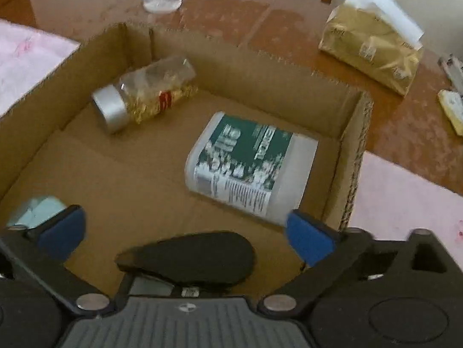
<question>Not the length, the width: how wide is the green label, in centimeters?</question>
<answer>5.4 cm.</answer>
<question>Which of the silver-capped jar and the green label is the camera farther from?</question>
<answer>The silver-capped jar.</answer>
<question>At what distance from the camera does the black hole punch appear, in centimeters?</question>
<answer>18.7 cm.</answer>
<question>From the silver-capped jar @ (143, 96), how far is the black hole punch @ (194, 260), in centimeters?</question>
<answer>14.0 cm.</answer>
